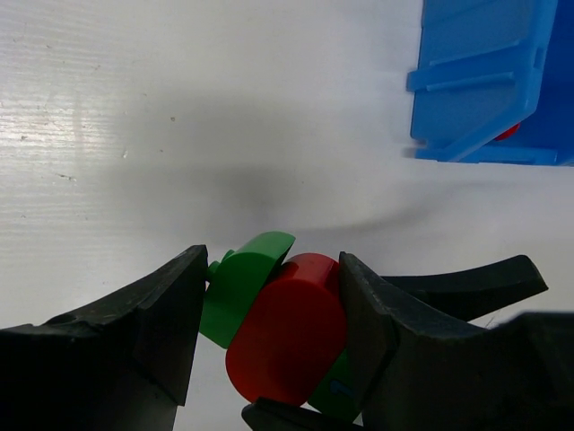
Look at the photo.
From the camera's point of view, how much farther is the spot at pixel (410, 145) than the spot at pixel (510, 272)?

5.8 inches, approximately.

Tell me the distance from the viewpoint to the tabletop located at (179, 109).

I'd say 9.4 inches.

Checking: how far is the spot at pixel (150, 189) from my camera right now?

About 9.5 inches.

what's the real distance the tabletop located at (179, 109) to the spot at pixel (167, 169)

That's roughly 1.6 inches.

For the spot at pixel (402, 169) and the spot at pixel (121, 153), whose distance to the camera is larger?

I'd go with the spot at pixel (402, 169).

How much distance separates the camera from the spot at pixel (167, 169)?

It's roughly 9.6 inches from the lens.

